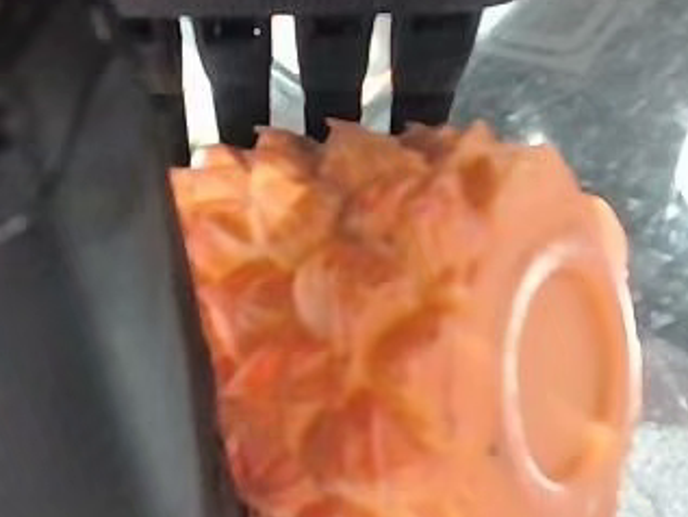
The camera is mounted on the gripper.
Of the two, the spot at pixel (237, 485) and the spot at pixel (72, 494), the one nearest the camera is the spot at pixel (72, 494).
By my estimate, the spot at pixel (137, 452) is 6.7cm from the camera.
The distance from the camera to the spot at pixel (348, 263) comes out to 9.7cm.
